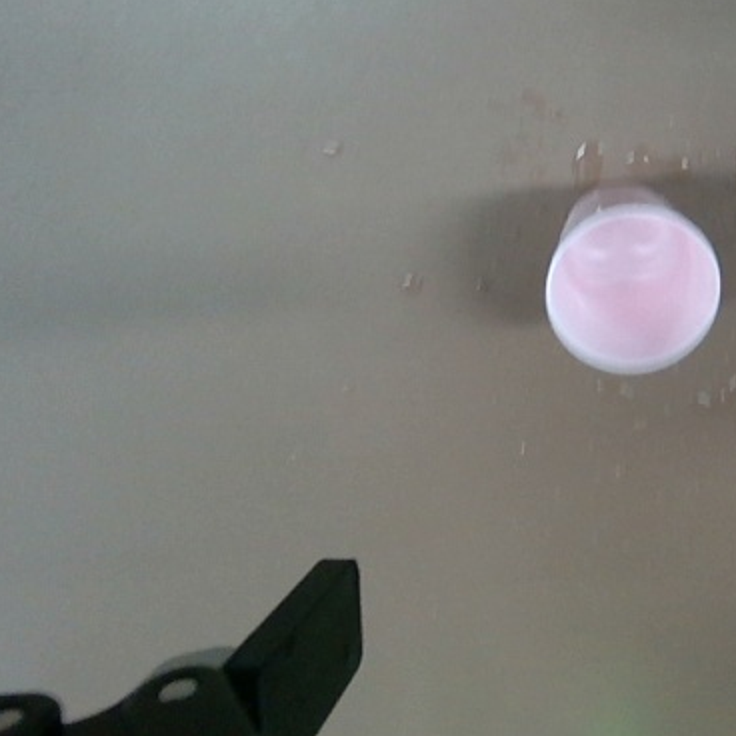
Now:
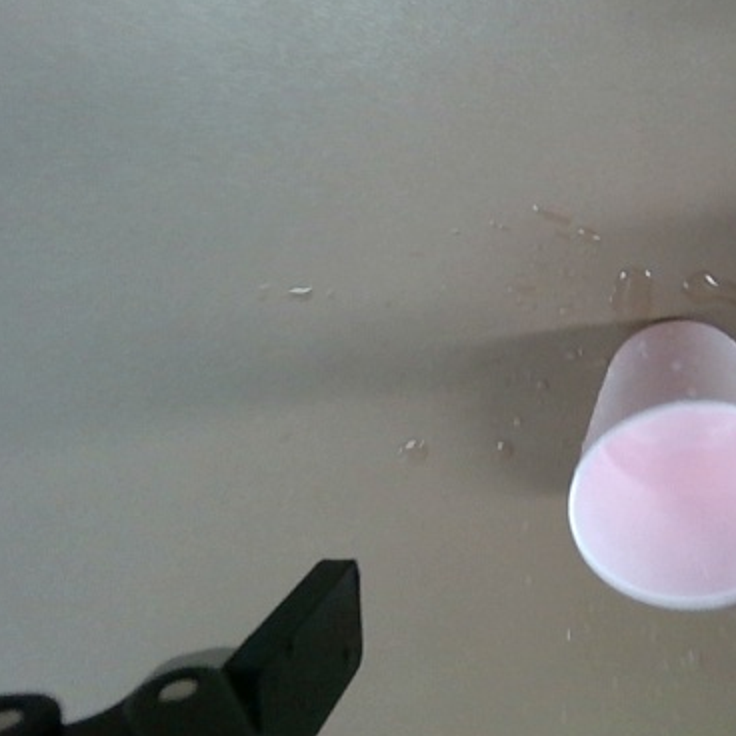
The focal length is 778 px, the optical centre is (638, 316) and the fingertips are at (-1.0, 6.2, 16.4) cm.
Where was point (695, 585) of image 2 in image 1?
[630, 353]
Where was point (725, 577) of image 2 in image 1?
[651, 349]
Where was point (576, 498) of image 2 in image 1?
[552, 279]
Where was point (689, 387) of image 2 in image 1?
[633, 201]
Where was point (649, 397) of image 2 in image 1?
[603, 206]
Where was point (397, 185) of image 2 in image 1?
[414, 69]
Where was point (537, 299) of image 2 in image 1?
[515, 164]
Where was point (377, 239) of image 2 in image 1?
[394, 111]
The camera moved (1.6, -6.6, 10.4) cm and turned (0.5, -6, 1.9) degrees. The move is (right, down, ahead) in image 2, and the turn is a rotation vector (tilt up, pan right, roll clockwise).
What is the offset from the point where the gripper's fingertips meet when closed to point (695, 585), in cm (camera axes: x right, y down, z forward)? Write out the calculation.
Same point in image 1: (630, 353)
Lens distortion: small
Corrected for the turn = (630, 353) rotated by (-0.5, 6, -1.9) degrees = (713, 359)
Disparity in y = 359 - 585 = -226 px
Pixels from centre = 359 - 316 = 43 px
Depth = (focal length · move down - pixels from centre · move ahead) / disparity = (778 · (-6.6) - 43 · 10.4) / (-226) = (-5134.8 - 447.2) / (-226) = -5582 / (-226) = 24.7 cm
Right of the camera = (x - centre x) · depth / focal length = (695 - 638) · 24.7 / 778 = 1.8 cm
Down from the camera = (y - centre y) · depth / focal length = (585 - 316) · 24.7 / 778 = 8.5 cm
From the fingertips = (right, down, depth) - fingertips = (1.8, 8.5, 24.7) - (-1.0, 6.2, 16.4) = (2.8, 2.3, 8.3) cm
Between the fingers? no
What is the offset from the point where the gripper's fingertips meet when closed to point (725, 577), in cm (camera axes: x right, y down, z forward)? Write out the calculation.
Same point in image 1: (651, 349)
Lens distortion: small
Corrected for the turn = (651, 349) rotated by (-0.5, 6, -1.9) degrees = (734, 354)
Disparity in y = 354 - 577 = -223 px
Pixels from centre = 354 - 316 = 38 px
Depth = (focal length · move down - pixels from centre · move ahead) / disparity = (778 · (-6.6) - 38 · 10.4) / (-223) = (-5134.8 - 395.2) / (-223) = -5530 / (-223) = 24.8 cm
Right of the camera = (x - centre x) · depth / focal length = (725 - 638) · 24.8 / 778 = 2.8 cm
Down from the camera = (y - centre y) · depth / focal length = (577 - 316) · 24.8 / 778 = 8.3 cm
From the fingertips = (right, down, depth) - fingertips = (2.8, 8.3, 24.8) - (-1.0, 6.2, 16.4) = (3.8, 2.1, 8.4) cm
Between the fingers? no
